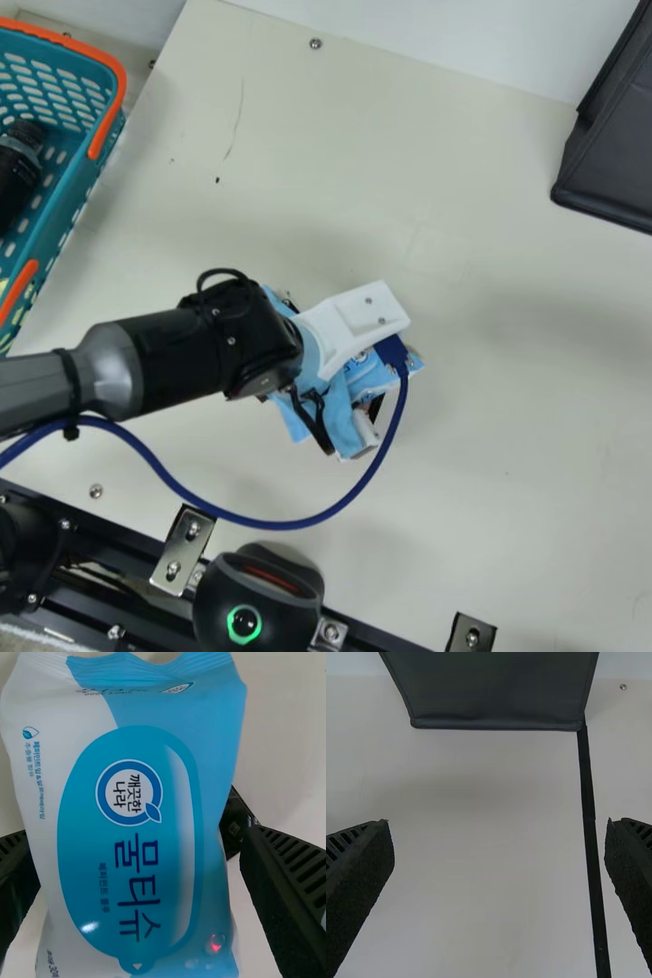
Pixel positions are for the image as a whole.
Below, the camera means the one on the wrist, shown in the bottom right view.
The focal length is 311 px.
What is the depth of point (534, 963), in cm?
38.4
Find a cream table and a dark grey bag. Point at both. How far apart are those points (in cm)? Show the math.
Cream table: pixel (474, 895), depth ≈ 41.8 cm
Dark grey bag: pixel (498, 690), depth ≈ 47.0 cm
Offset across the image ≈ 29.8 cm
Depth offset = 47.0 - 41.8 = 5.2 cm
Distance = √(offset across the image² + depth offset²) = √(29.8² + 5.2²) = 30.3 cm
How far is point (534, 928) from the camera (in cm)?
40.1
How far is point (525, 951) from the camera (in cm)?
39.0
